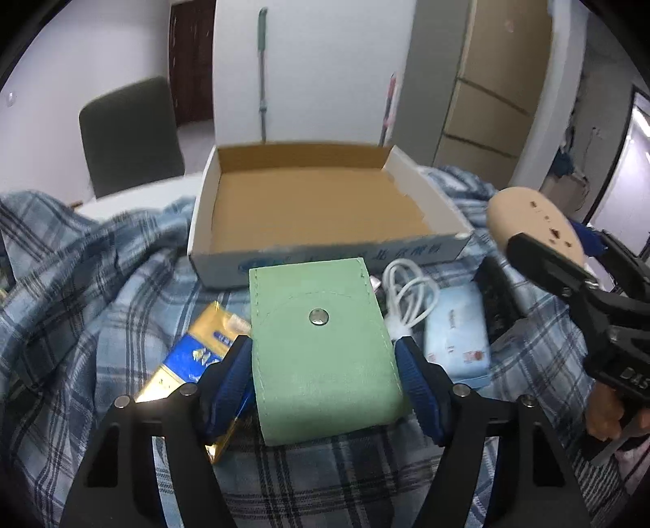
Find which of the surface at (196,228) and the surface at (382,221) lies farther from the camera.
The surface at (382,221)
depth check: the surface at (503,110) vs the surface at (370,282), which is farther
The surface at (503,110)
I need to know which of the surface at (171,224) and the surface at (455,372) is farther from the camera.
The surface at (171,224)
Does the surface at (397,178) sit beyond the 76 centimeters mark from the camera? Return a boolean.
False
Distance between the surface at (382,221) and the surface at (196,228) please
18.1 centimeters
